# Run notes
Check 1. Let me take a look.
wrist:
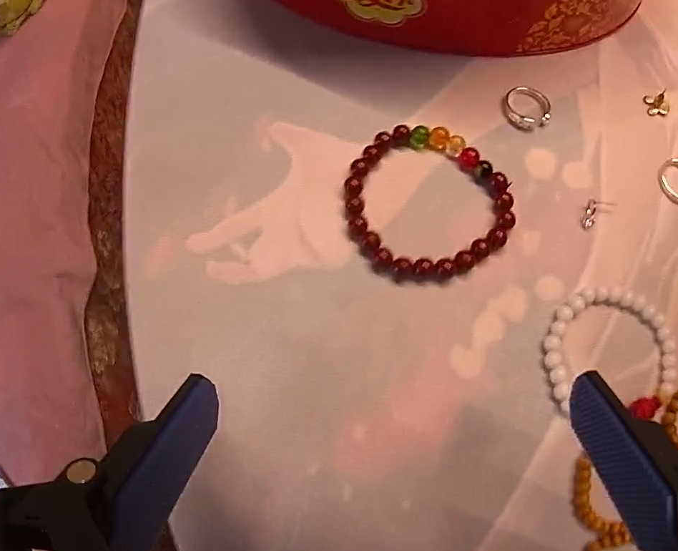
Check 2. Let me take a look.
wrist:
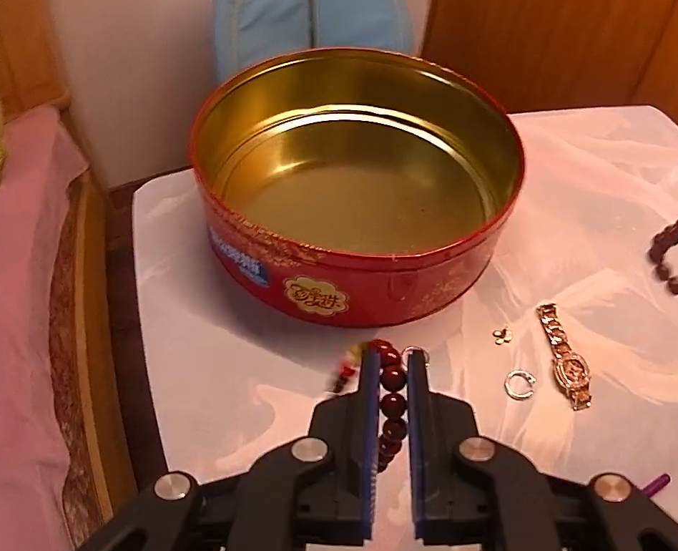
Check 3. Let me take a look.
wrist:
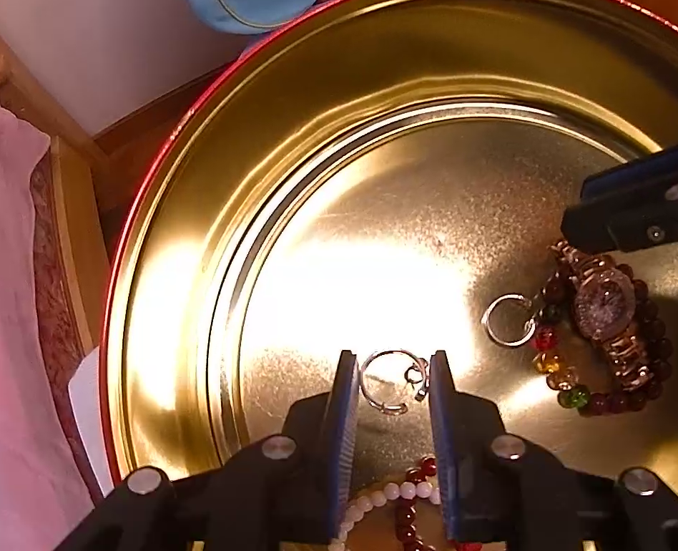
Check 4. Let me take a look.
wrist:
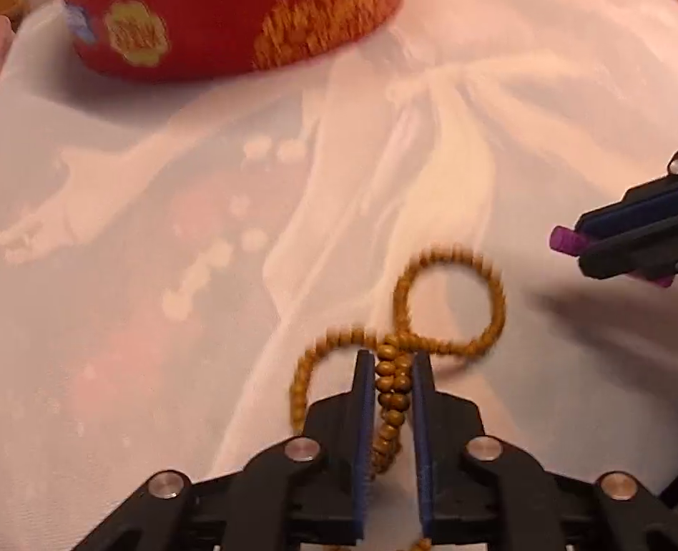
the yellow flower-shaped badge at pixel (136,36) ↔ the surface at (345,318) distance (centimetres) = 19.2
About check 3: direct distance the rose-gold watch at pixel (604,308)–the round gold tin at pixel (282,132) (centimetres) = 14.7
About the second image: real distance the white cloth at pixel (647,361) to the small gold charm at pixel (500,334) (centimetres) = 13.7
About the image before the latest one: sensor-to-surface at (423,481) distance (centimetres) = 14.5
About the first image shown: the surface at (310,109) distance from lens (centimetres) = 17.5
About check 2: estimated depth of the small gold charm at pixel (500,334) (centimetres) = 30.5
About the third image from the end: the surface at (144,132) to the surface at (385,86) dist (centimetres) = 100.1
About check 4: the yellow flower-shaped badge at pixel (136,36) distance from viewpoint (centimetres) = 19.9
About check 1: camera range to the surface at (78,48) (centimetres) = 52.5
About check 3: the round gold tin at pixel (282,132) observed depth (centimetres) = 16.4
